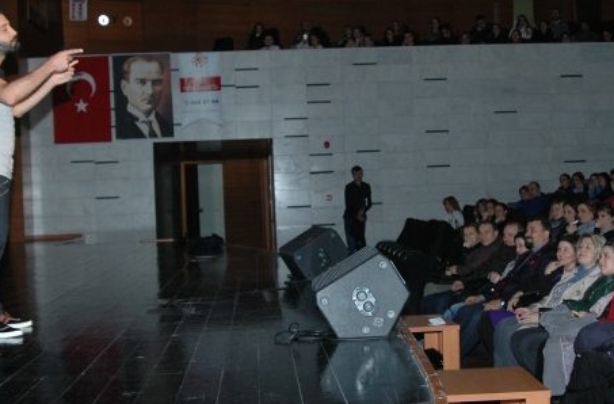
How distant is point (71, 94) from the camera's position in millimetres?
13119

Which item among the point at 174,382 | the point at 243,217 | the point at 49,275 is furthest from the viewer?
the point at 243,217

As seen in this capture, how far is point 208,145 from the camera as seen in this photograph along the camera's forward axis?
13.7m

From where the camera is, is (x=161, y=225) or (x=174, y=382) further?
(x=161, y=225)

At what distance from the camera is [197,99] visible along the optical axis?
13.1 metres

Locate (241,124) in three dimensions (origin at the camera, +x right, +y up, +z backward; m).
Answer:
(-1.00, 1.20, -13.18)

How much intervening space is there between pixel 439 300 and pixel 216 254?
11.4 feet

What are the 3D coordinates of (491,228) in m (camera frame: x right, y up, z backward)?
(1.53, -0.22, -7.09)

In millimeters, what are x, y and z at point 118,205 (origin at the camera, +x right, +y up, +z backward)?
(-2859, -49, -13153)

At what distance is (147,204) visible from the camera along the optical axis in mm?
13144

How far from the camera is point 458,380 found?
3447 millimetres

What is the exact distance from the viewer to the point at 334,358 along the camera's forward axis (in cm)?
359

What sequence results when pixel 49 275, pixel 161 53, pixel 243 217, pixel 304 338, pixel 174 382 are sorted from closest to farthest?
1. pixel 174 382
2. pixel 304 338
3. pixel 49 275
4. pixel 161 53
5. pixel 243 217

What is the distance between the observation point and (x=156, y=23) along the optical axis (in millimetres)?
14560

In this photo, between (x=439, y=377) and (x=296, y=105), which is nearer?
(x=439, y=377)

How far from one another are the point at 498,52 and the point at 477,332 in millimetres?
8360

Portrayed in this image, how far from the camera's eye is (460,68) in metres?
13.2

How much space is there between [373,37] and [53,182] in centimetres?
590

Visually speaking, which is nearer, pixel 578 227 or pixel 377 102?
pixel 578 227

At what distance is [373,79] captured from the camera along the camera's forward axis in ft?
43.1

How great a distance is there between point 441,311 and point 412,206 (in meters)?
6.35

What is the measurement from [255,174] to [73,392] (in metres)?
13.0

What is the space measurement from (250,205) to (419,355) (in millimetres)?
12647
